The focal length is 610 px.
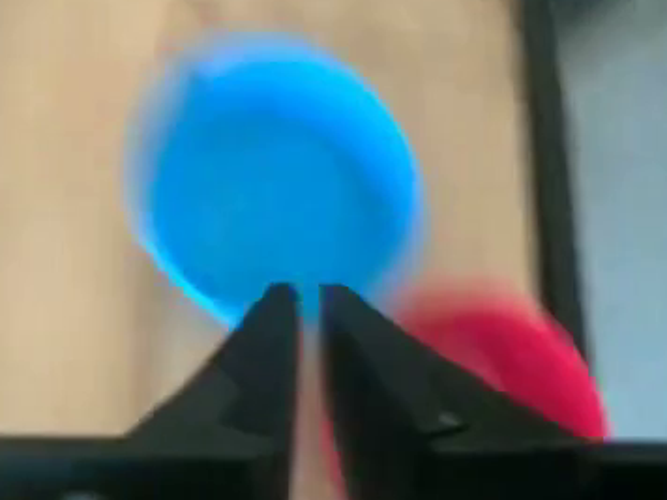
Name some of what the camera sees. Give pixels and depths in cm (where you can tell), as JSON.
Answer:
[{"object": "blue bowl", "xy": [272, 184], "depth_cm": 27.0}, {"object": "red bowl", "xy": [510, 373]}]

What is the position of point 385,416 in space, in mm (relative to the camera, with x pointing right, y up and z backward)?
(6, -20, -76)

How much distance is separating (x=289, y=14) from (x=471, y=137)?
4.09 inches

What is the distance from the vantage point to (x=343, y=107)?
0.276m

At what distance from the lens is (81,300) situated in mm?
242

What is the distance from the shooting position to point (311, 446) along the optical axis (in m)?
0.267

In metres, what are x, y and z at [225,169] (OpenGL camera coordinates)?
(-0.047, 0.035, -0.264)

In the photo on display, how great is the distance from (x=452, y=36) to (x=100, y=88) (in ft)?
0.556

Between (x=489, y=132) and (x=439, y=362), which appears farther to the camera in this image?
(x=489, y=132)

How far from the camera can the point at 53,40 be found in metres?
0.241

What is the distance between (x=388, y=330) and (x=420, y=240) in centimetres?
20.8

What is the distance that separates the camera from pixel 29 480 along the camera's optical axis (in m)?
0.035

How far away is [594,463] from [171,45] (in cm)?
25.6

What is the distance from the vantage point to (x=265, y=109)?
269 mm

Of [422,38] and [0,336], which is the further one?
[422,38]

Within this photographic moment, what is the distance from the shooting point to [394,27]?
0.298m

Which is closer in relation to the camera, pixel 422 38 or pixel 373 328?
pixel 373 328

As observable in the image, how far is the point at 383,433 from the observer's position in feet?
0.253
